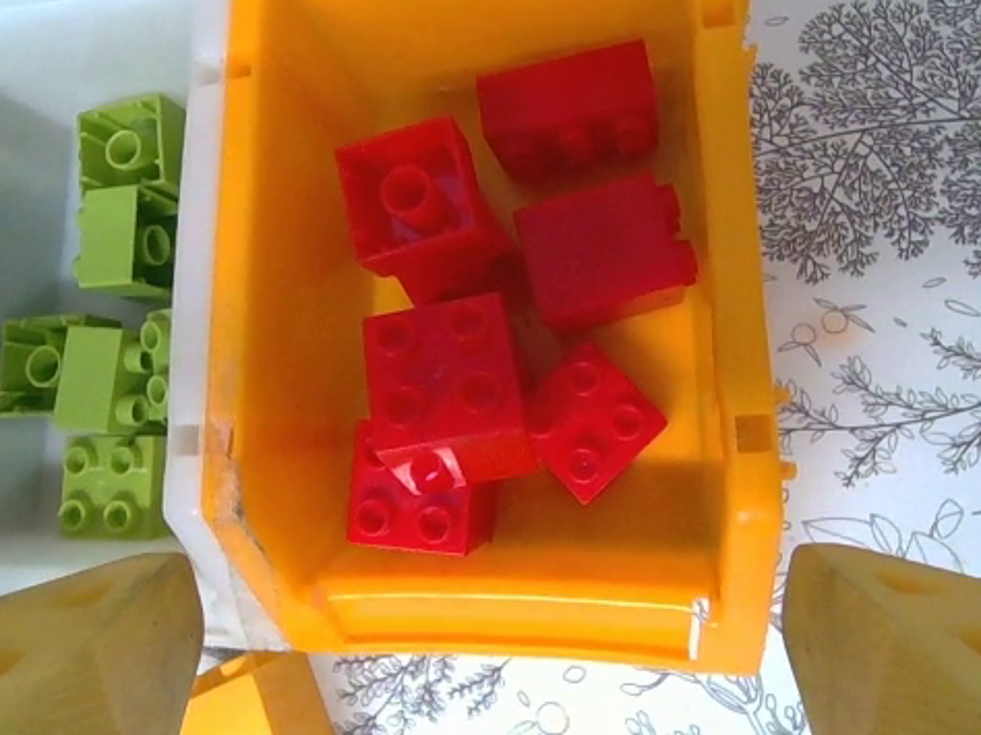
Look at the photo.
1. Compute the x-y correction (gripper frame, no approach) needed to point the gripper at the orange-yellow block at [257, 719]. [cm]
It's 6.1 centimeters to the left and 12.5 centimeters down.
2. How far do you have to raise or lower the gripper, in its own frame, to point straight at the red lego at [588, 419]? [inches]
The gripper's vertical error to the red lego at [588, 419], expressed in its own frame, is 2.1 inches down.
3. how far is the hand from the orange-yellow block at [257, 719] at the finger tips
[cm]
The orange-yellow block at [257, 719] is 15.8 centimeters away.
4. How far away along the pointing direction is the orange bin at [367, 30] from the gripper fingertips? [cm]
Something like 15.7 centimeters.
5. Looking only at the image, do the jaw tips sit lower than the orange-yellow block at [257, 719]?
Nope.
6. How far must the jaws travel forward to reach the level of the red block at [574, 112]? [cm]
About 14.8 centimeters along the axis.
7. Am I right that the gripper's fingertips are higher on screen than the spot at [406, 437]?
Nope.
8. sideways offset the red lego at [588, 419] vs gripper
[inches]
Approximately 1.1 inches to the right.
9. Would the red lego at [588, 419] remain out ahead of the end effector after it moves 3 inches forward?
Yep.
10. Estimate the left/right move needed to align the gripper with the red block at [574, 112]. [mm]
From here, 25 millimeters to the right.
